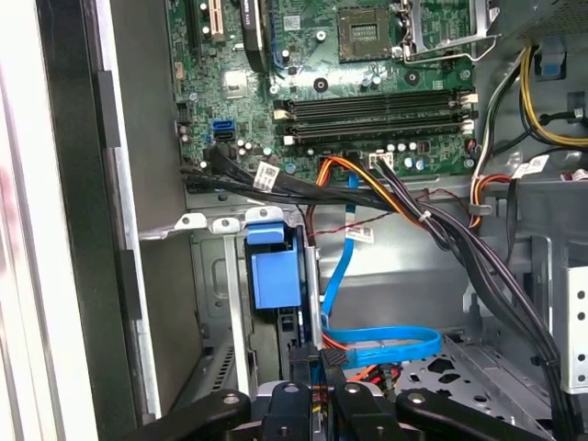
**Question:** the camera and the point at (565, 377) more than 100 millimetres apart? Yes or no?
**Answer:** yes

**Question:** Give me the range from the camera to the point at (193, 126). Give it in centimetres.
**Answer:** 30.2 centimetres

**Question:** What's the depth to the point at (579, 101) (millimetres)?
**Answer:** 307 millimetres

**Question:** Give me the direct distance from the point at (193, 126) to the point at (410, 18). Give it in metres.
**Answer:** 0.195 metres

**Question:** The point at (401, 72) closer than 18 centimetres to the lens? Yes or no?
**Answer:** no

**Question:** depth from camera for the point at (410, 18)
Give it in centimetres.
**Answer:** 28.8 centimetres

